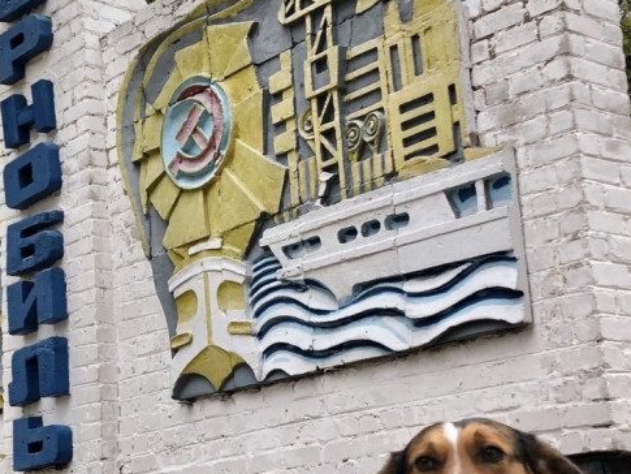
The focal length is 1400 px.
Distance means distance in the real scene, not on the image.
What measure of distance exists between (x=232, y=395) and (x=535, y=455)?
210 inches

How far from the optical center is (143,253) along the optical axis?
9.47m

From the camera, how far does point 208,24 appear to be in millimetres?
9218

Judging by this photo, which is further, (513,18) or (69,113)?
(69,113)

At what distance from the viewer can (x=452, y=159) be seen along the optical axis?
7.64 meters

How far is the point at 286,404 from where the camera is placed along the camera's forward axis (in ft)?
27.4

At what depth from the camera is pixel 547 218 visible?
7202 mm

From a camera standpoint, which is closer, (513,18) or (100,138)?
(513,18)

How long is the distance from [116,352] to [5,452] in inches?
62.0

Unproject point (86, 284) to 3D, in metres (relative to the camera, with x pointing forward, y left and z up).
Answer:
(9.72, 1.61, -0.33)

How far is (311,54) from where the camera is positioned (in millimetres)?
8516

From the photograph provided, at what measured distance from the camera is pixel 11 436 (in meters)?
10.4

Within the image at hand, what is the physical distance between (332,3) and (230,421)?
263cm

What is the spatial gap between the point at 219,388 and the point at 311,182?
1.44m

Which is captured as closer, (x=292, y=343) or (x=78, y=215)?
(x=292, y=343)

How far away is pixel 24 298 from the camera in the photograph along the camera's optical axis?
1028 cm

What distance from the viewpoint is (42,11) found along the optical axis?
10.6 m

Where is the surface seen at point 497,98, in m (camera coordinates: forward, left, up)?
(7.51, -0.94, 0.72)

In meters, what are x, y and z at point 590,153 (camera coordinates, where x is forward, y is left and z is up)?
(7.21, -1.36, 0.42)

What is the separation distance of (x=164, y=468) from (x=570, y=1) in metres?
3.95

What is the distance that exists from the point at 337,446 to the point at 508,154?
1946 millimetres
